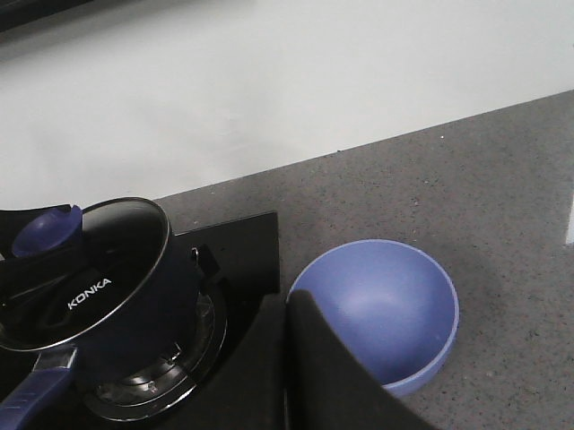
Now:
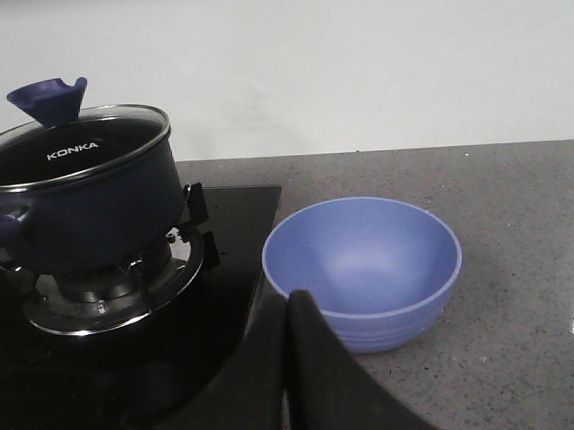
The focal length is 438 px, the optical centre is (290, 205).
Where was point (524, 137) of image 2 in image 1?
[493, 106]
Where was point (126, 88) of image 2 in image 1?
[102, 144]
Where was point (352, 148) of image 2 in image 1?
[332, 148]
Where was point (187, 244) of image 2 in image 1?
[207, 296]
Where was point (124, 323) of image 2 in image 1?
[177, 400]
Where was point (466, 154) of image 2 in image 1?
[442, 136]
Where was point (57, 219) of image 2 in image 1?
[101, 347]
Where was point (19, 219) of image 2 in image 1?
[69, 365]
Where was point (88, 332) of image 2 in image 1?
[149, 415]
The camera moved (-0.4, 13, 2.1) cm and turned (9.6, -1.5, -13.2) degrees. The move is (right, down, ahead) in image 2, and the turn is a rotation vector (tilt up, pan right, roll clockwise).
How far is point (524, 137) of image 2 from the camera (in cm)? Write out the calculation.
Match in image 1: (493, 106)
Lens distortion: small
With the camera's turn undone = (493, 106) rotated by (-9.6, 1.5, 13.2) degrees = (513, 229)
Parallax in y = 229 - 137 = 92 px
Pixels from centre = 229 - 205 = 24 px
Depth = (focal length * move down - pixels from centre * move ahead) / parallax = (438 * 13 - 24 * 2.1) / 92 = (5694 - 50.4) / 92 = 5643.6 / 92 = 61.3 cm
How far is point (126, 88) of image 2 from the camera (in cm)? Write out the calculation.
Match in image 1: (102, 144)
Lens distortion: small
With the camera's turn undone = (102, 144) rotated by (-9.6, 1.5, 13.2) degrees = (128, 179)
Parallax in y = 179 - 88 = 91 px
Pixels from centre = 179 - 205 = -26 px
Depth = (focal length * move down - pixels from centre * move ahead) / parallax = (438 * 13 - (-26) * 2.1) / 91 = (5694 - (-54.6)) / 91 = 5748.6 / 91 = 63.2 cm
